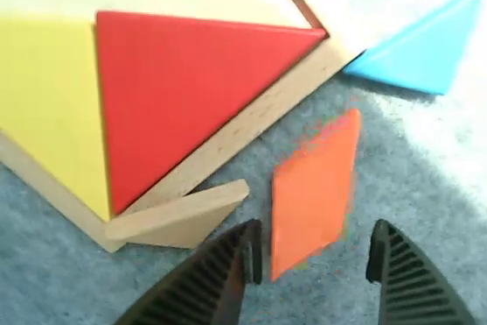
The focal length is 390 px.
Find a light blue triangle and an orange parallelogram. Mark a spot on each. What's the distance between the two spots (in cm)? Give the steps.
Light blue triangle: pixel (424, 45), depth ≈ 12.2 cm
Orange parallelogram: pixel (315, 192), depth ≈ 13.8 cm
Gap in the image plane ≈ 5.7 cm
Depth gap = 13.8 - 12.2 = 1.6 cm
Total distance = √(gap in the image plane² + depth gap²) = √(5.7² + 1.6²) = 5.9 cm
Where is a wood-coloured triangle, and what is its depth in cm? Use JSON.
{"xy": [175, 215], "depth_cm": 14.0}
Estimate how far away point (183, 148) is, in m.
0.132
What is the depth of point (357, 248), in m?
0.158
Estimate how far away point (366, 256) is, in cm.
16.0
